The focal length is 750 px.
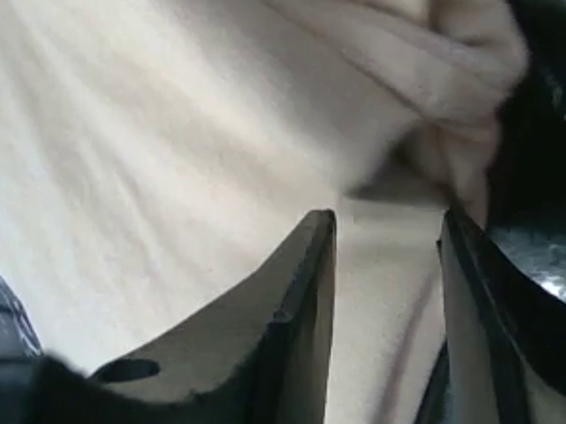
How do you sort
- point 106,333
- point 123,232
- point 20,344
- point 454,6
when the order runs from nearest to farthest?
point 454,6 < point 123,232 < point 106,333 < point 20,344

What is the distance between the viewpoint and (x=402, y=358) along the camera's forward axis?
0.168 m

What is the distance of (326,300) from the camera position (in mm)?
124

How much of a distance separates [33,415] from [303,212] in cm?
12.3

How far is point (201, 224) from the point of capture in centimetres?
18.5

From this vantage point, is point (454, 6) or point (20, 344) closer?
point (454, 6)

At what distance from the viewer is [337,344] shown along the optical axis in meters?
0.169

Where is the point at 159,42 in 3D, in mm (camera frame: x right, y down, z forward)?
(-26, -35, 159)

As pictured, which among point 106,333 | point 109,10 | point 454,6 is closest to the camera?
point 454,6

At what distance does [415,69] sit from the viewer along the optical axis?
129 mm

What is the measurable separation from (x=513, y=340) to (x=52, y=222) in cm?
19.4

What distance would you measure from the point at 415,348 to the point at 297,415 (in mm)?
82

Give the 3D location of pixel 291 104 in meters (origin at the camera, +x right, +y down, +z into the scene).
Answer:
(0.002, -0.020, 0.139)

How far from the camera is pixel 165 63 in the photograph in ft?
0.537

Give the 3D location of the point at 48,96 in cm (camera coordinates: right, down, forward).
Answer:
(-6.5, -3.3, 22.0)

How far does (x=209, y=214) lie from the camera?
0.595ft

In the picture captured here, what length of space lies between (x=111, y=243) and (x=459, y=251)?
132 mm

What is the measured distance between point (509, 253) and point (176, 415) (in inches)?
4.48

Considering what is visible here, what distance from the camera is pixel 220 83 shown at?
0.488 feet

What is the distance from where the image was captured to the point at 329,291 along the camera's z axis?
0.132 m

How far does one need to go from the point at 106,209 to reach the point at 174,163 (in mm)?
46

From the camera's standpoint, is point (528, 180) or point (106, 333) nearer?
point (528, 180)
